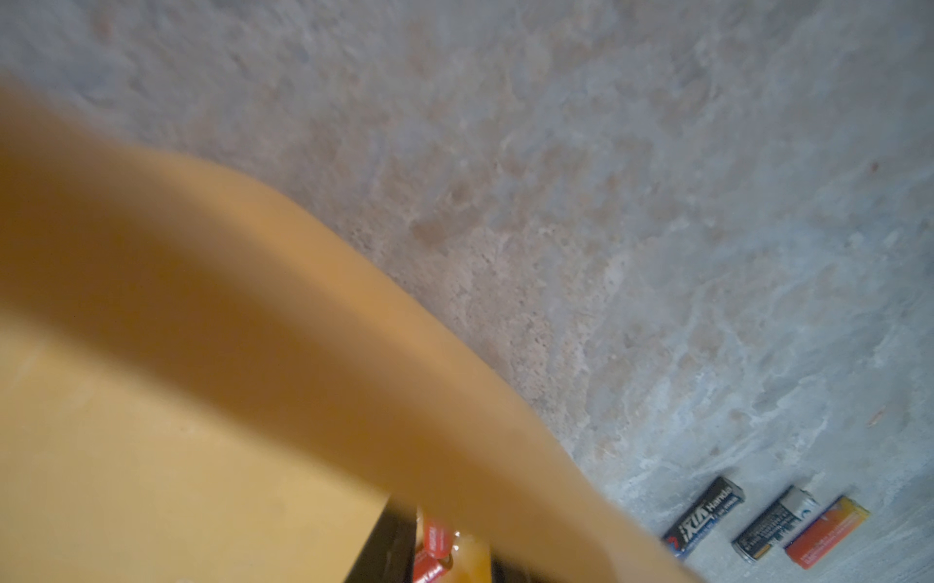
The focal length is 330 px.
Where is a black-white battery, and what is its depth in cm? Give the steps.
Position in the image: (793, 508)
Opposite edges: (742, 557), (809, 493)
Apparent size = sqrt((809 - 742)^2 + (557 - 493)^2) = 93 px
True size: about 4.3 cm
Distance = focal length * true size / apparent size = 330 * 4.3 / 93 = 15.3 cm
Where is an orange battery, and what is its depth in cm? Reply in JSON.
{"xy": [812, 547], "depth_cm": 17.7}
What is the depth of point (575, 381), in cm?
10.8
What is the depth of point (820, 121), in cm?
8.9
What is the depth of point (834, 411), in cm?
14.2
